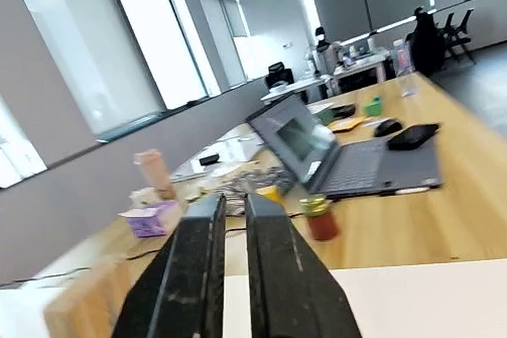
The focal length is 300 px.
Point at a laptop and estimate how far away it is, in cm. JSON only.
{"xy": [332, 170], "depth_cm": 81.8}
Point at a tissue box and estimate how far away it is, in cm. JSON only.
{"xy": [155, 220], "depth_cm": 83.1}
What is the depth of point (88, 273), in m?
0.142
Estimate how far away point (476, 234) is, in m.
0.425
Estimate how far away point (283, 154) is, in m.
0.737
